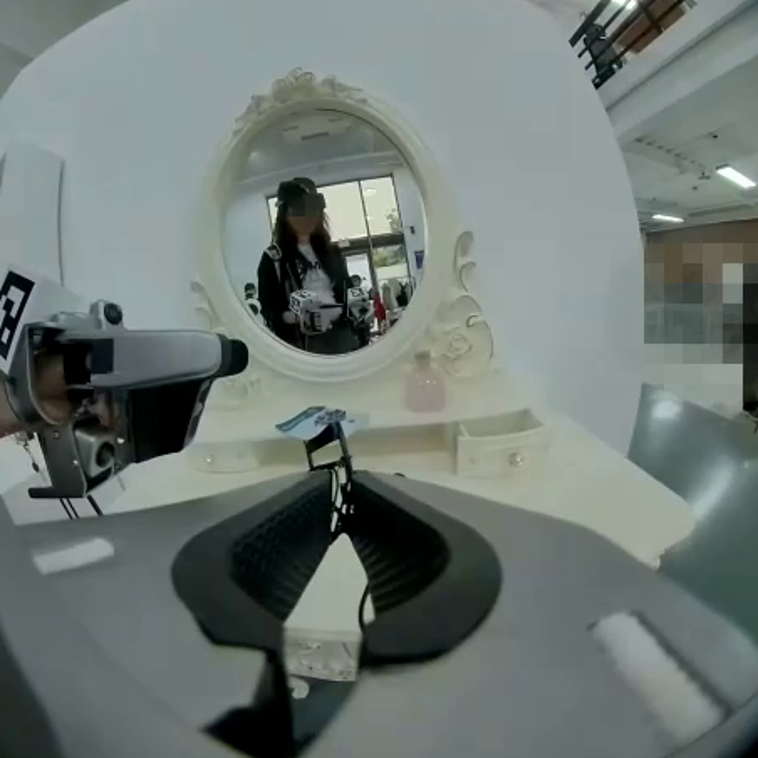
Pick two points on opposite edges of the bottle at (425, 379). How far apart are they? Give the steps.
Actual span ≈ 10.8 cm
Opposite edges: (425, 351), (425, 411)
Span in the image = 411 − 351 = 60 px
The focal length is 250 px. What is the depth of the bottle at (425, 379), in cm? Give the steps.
Distance = focal length × actual span / span in the image = 250 × 10.8 / 60 = 45.0 cm
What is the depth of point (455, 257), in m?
0.47
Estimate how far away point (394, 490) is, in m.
0.09
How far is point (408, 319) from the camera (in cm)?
49.9
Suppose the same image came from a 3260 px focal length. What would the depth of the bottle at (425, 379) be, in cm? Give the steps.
Distance = focal length × actual span / span in the image = 3260 × 10.8 / 60 = 586.8 cm
